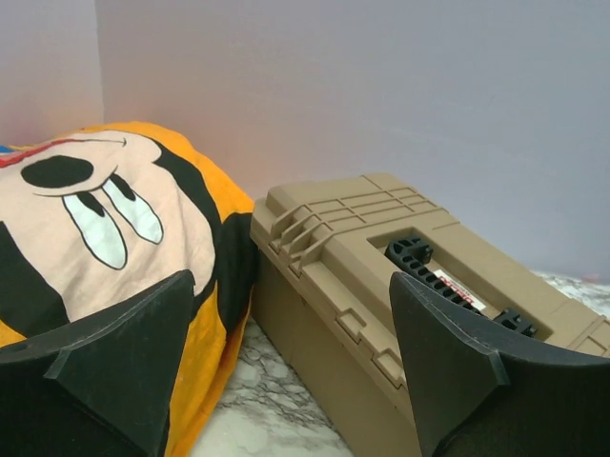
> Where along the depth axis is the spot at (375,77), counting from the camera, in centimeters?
approximately 62.1 centimeters
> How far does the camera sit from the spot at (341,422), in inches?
approximately 16.0 inches
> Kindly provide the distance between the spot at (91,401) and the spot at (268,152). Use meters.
approximately 0.638 meters
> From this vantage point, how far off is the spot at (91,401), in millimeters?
approximately 79 millimeters
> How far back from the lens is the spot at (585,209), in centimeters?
approximately 77.1 centimeters
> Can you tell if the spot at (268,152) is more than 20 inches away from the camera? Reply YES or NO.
YES
